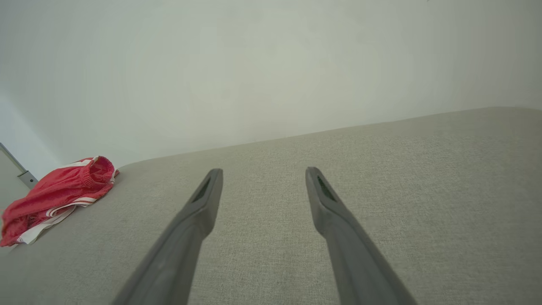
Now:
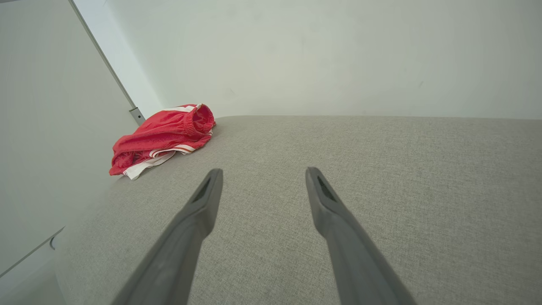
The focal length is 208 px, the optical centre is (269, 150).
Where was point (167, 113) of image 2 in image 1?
[61, 171]
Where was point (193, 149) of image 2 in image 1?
[94, 199]
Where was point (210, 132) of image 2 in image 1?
[111, 180]
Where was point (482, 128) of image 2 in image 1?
[308, 139]
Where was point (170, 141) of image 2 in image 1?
[68, 196]
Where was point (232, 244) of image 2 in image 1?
[129, 263]
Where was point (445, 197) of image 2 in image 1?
[272, 188]
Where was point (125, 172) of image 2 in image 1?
[20, 238]
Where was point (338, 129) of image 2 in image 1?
[221, 157]
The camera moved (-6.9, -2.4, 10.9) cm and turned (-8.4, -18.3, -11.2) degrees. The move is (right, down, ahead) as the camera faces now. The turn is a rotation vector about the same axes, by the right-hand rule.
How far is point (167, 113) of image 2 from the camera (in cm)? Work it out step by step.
Match in image 1: (61, 171)
Lens distortion: too large to triangulate
Depth by eye ≈ 44.8 cm
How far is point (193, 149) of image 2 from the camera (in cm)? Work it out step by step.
Match in image 1: (94, 199)
Lens distortion: too large to triangulate
Depth by eye ≈ 42.4 cm
